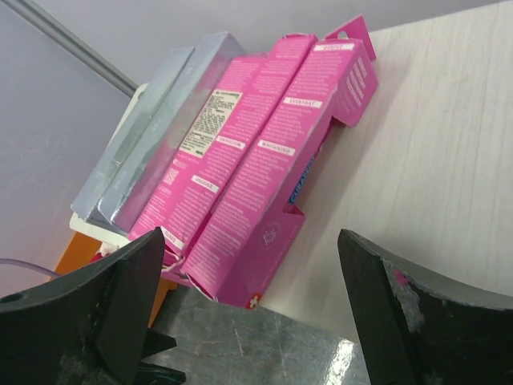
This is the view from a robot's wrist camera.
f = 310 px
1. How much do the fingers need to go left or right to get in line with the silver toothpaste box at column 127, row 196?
3.4 inches left
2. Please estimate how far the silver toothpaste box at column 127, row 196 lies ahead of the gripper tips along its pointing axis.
2.4 inches
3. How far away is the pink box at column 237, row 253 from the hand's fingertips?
0.6 inches
